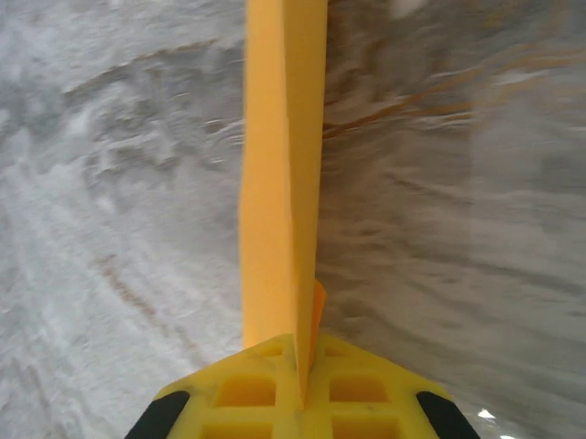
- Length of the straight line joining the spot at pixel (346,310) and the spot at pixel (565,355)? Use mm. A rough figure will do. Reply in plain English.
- About 58 mm apart.
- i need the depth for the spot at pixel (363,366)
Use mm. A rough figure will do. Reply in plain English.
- Roughly 72 mm from the viewpoint.
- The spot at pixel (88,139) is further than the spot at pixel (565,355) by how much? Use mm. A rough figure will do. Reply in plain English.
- The gap is 146 mm.
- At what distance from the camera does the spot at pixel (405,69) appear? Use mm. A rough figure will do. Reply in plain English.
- 102 mm or so.
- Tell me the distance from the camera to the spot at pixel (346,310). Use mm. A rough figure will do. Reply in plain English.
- Looks like 118 mm.
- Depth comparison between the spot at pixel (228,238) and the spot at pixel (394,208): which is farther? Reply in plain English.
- I'd go with the spot at pixel (228,238).
